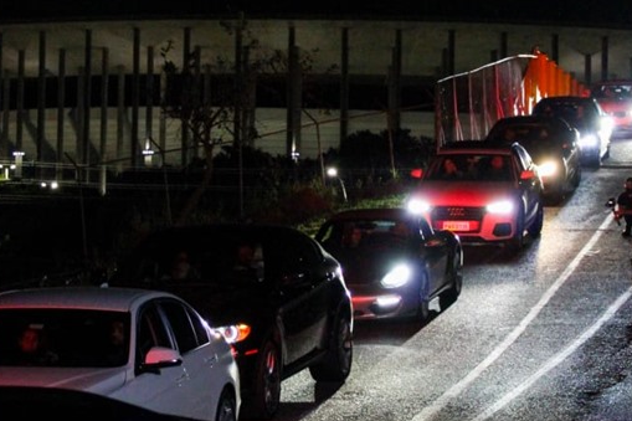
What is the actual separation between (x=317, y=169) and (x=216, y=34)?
2375 cm

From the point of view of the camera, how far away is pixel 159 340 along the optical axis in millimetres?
9785

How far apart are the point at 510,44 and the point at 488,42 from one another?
101 cm

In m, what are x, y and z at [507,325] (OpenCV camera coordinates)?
(2.36, 1.43, 17.27)

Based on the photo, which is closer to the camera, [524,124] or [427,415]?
[427,415]

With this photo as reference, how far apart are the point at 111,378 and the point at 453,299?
11.1 m

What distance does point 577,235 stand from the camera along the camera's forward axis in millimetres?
25812

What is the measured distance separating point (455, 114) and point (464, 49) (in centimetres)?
3208

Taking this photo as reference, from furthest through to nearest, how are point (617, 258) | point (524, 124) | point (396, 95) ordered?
point (396, 95) → point (524, 124) → point (617, 258)

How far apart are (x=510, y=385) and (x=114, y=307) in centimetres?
527

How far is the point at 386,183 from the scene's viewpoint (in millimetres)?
34001

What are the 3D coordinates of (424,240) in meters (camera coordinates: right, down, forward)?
(1.42, 0.39, 18.33)

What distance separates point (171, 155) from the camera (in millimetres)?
71291

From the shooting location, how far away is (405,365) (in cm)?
1499

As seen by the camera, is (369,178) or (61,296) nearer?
(61,296)

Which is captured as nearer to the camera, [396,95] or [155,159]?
[396,95]

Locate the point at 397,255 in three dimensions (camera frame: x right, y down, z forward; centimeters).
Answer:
(103, 56, 1755)

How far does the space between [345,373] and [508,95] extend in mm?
27610

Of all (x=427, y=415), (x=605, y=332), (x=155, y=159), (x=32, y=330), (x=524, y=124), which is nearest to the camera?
(x=32, y=330)

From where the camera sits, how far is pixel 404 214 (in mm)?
18559

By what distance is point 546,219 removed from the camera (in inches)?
1108

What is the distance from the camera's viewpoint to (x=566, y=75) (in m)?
53.4

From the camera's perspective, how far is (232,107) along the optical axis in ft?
118
